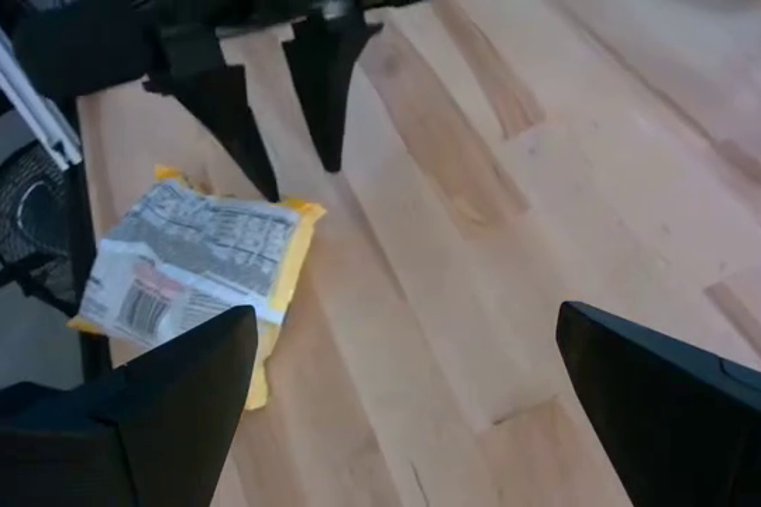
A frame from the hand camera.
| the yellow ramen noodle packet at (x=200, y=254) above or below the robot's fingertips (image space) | Above. |
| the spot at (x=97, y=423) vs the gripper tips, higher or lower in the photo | Lower. |
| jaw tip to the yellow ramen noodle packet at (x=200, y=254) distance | 7 inches. |
